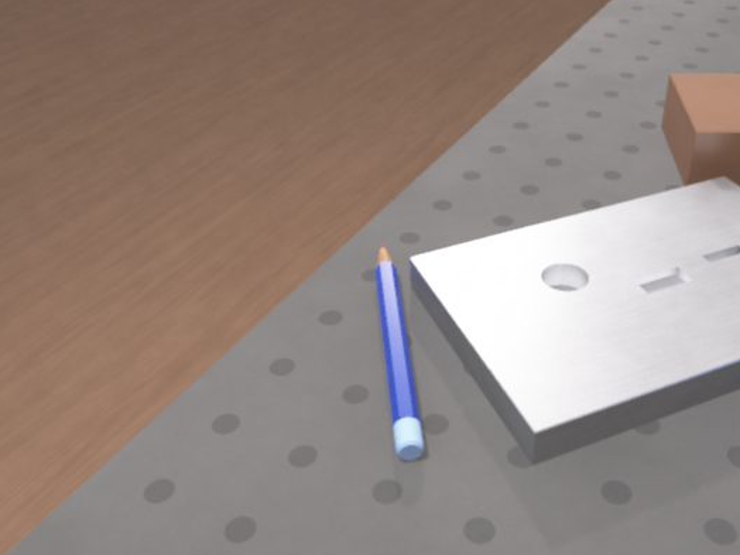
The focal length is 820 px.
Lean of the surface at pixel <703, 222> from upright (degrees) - 90°
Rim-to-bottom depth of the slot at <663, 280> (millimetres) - 4 millimeters
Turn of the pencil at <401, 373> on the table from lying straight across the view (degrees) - 86°
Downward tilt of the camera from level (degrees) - 36°
